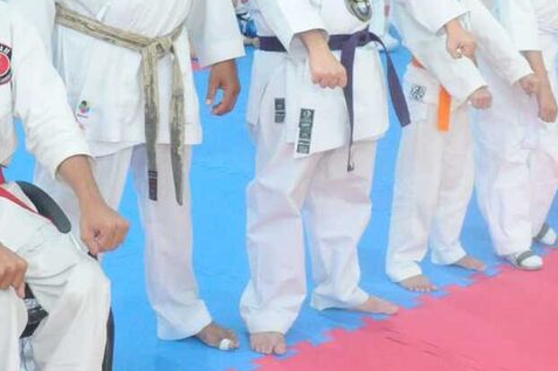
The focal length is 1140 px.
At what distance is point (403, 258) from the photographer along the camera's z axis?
12.4 ft

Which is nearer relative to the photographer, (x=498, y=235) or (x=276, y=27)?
(x=276, y=27)

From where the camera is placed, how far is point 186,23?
303 cm

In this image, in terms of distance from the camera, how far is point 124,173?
2.99 meters

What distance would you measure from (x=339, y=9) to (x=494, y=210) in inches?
43.8

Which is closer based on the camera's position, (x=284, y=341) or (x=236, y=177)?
(x=284, y=341)

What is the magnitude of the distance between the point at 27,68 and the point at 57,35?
0.43 m

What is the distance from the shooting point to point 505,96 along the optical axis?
3.87 m

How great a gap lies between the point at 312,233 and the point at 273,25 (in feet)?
2.27

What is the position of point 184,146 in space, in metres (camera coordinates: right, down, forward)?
(-0.25, -0.10, 3.01)

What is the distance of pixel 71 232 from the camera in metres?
2.57

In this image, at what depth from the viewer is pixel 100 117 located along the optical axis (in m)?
2.85

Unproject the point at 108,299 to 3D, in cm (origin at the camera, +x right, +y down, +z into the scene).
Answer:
(-34, 23, 234)

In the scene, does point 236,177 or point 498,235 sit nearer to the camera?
point 498,235

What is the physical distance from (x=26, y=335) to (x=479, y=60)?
2.11 m

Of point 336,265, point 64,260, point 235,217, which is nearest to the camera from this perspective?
point 64,260

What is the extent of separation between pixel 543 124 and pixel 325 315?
1.08 m

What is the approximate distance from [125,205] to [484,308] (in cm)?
188

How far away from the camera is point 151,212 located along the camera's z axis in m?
3.10

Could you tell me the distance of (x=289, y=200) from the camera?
323 cm

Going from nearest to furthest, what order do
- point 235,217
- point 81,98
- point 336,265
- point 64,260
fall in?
point 64,260 → point 81,98 → point 336,265 → point 235,217

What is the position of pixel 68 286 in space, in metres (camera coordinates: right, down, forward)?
(-0.41, 0.19, 2.29)

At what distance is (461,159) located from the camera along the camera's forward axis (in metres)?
3.81
